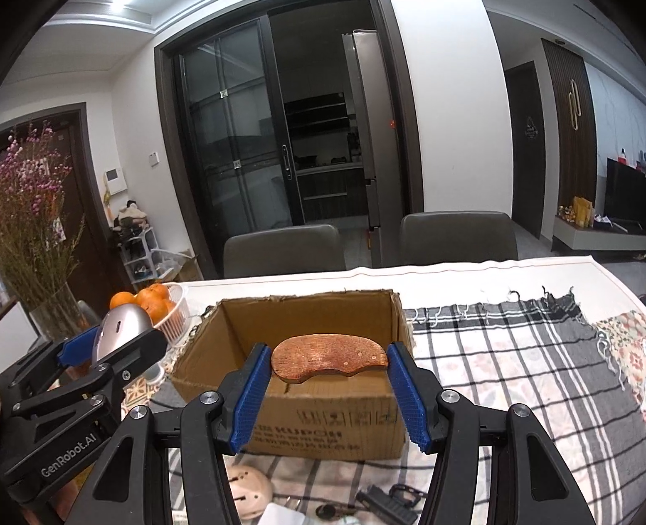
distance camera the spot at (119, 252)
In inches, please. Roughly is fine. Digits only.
59
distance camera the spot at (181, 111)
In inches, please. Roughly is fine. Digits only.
54
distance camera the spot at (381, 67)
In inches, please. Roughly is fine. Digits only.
48
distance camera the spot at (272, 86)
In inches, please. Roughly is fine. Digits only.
49
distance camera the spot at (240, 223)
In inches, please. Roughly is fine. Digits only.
68
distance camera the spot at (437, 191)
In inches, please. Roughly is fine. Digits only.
51
